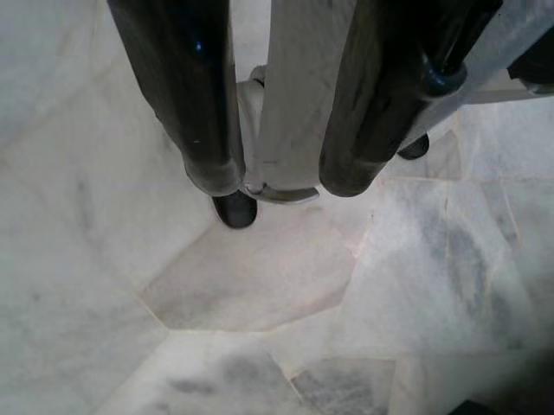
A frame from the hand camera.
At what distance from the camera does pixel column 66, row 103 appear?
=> Around 54.8 cm.
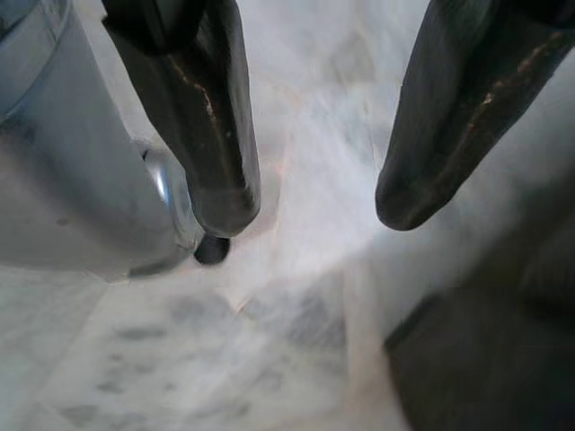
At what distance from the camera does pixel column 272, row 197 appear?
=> Around 62.1 cm.
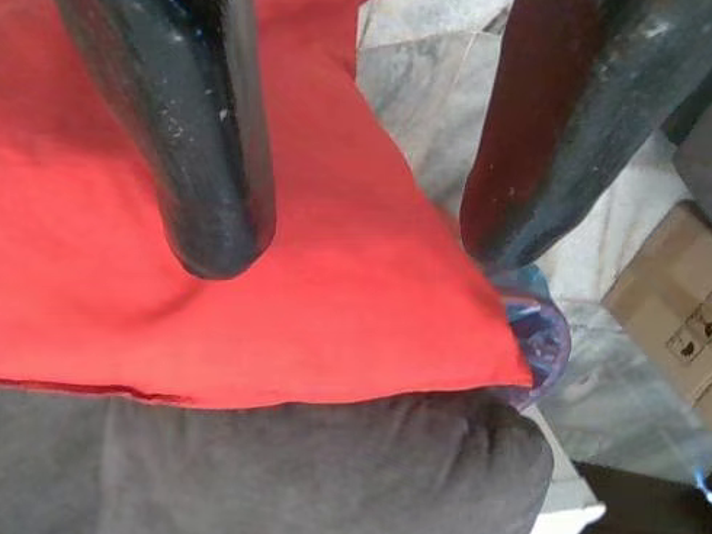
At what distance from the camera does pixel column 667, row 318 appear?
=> Around 99.5 cm.
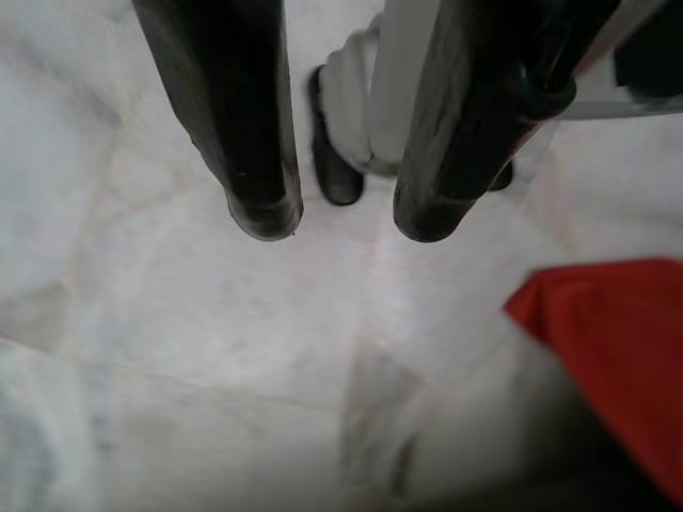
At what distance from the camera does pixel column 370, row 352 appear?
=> Around 62.3 cm.
